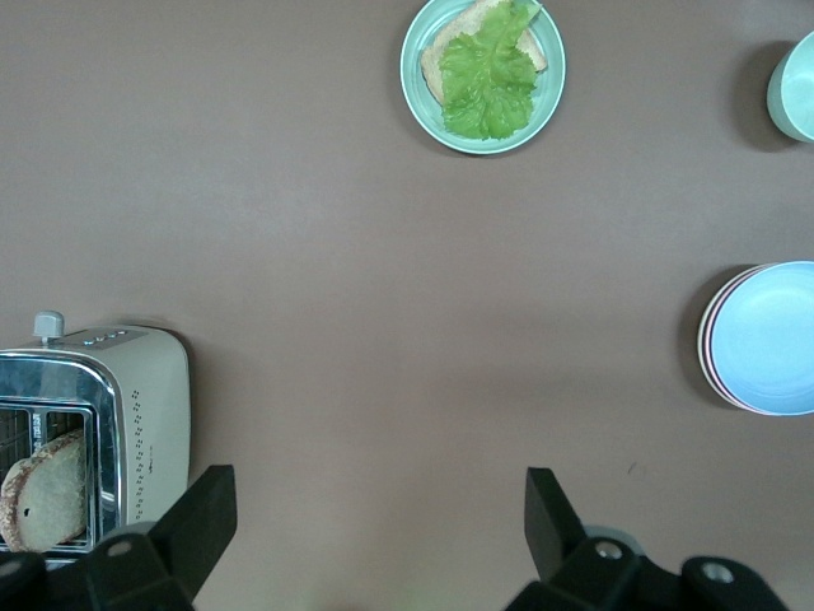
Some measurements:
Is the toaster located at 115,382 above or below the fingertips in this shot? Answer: In the shot, the toaster located at 115,382 is above the fingertips.
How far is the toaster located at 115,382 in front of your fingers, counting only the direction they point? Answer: Around 31.3 cm forward.
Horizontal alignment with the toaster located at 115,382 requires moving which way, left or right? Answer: I'd say left.
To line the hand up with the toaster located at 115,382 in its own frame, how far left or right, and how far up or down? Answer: It's 28.0 cm left and 3.5 cm down.
